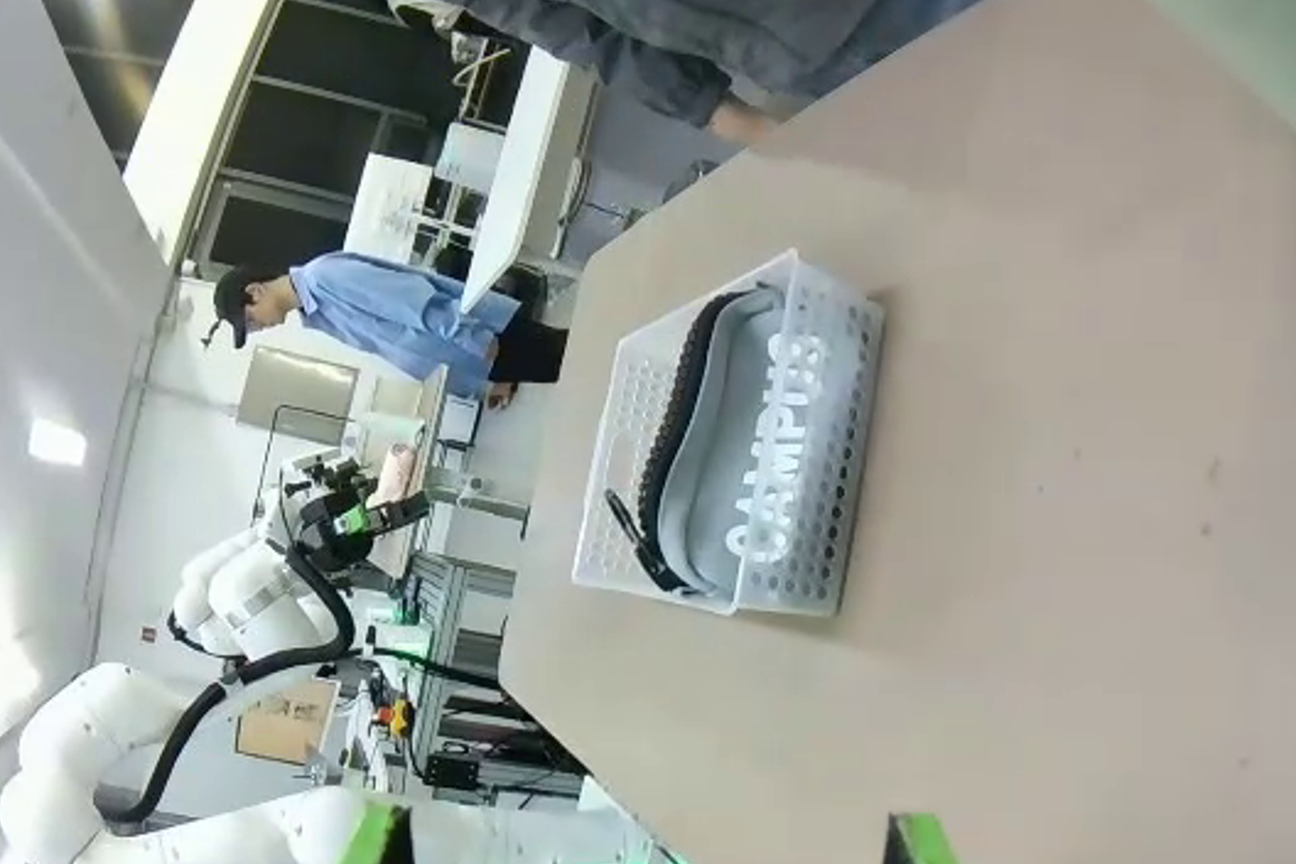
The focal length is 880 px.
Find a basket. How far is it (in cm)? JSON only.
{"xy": [848, 450], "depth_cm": 50.2}
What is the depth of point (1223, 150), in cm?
27.9
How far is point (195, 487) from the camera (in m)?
5.580
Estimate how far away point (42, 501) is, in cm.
386.5
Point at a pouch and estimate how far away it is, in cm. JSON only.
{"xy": [700, 430], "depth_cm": 52.2}
